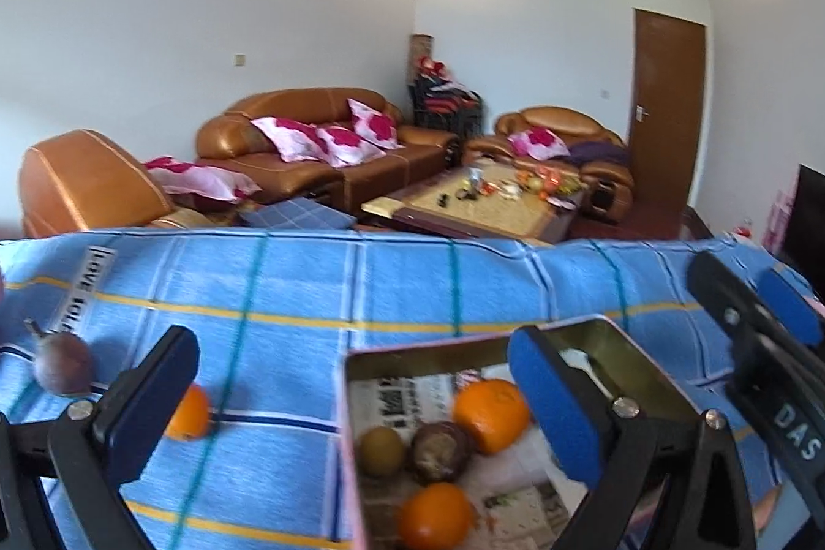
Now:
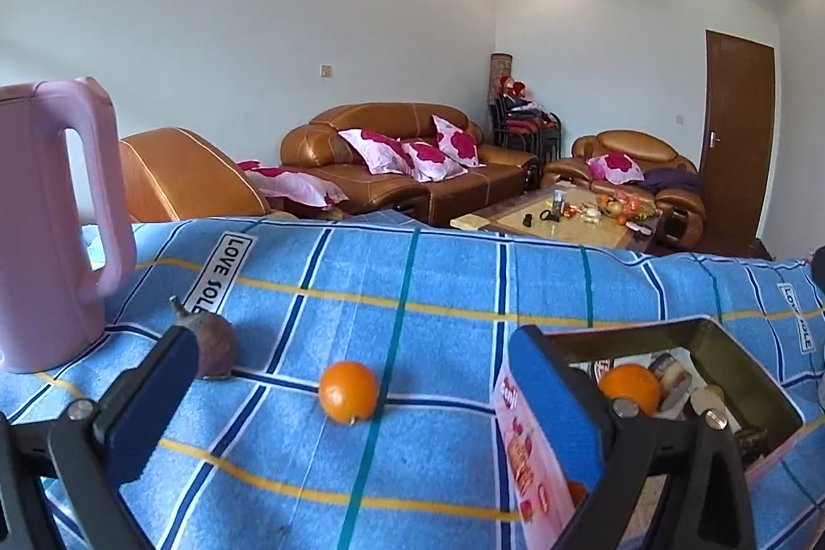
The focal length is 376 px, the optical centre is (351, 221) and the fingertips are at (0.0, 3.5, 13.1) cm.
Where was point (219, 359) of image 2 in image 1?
[71, 377]
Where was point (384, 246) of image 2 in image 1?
[232, 253]
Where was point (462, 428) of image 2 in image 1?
[295, 448]
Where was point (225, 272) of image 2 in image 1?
[87, 288]
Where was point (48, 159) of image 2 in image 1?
out of view
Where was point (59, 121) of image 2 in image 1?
out of view
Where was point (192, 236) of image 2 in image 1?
[64, 253]
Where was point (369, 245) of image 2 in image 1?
[218, 253]
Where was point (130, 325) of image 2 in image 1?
[10, 346]
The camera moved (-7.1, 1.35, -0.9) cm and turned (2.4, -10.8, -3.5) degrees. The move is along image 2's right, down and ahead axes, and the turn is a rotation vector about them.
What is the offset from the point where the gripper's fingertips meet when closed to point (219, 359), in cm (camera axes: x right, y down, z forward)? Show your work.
Same point in image 1: (71, 377)
Lens distortion: too large to triangulate
Depth by eye ≈ 22.0 cm
Right of the camera ≈ -8.5 cm
Down from the camera ≈ 8.9 cm
Offset = (right, down, depth) − fingertips = (-8.5, 8.9, 22.0) − (0.0, 3.5, 13.1) = (-8.5, 5.4, 8.9) cm
Between the fingers? no
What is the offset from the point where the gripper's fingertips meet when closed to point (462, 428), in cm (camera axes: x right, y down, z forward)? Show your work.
Same point in image 1: (295, 448)
Lens distortion: too large to triangulate
Depth by eye ≈ 19.2 cm
Right of the camera ≈ 6.6 cm
Down from the camera ≈ 12.3 cm
Offset = (right, down, depth) − fingertips = (6.6, 12.3, 19.2) − (0.0, 3.5, 13.1) = (6.6, 8.8, 6.1) cm
Between the fingers? no
